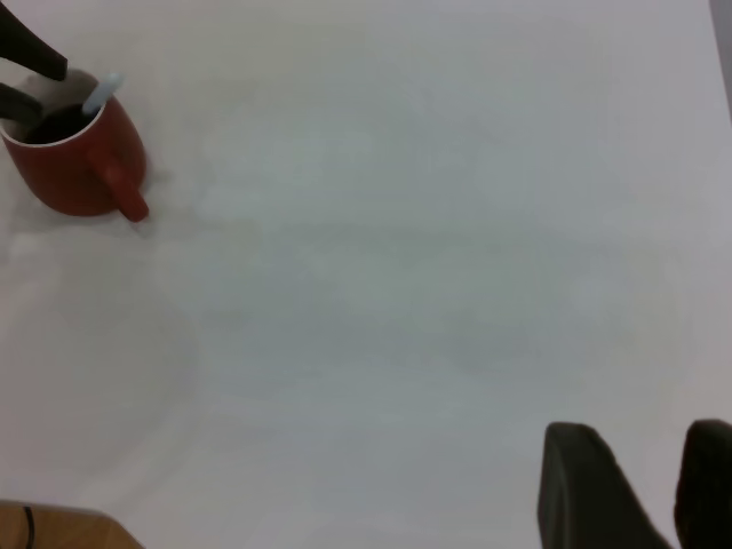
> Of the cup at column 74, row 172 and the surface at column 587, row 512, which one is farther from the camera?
The cup at column 74, row 172.
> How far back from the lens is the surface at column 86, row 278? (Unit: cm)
It's 54.1 centimetres away.
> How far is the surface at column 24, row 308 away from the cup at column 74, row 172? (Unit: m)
The distance is about 0.109 metres.
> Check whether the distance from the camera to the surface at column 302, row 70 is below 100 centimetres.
yes
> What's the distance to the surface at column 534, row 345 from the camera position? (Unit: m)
Roughly 0.512 metres.
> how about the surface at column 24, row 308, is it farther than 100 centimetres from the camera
no
